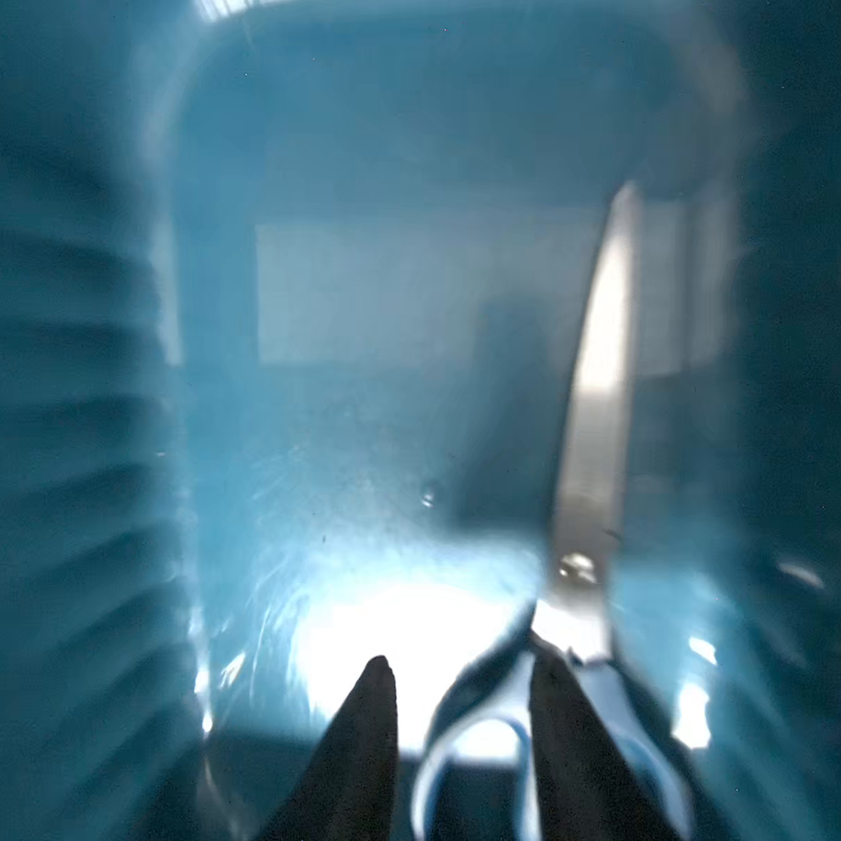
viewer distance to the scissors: 11.6 cm
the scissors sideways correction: 2.4 cm right
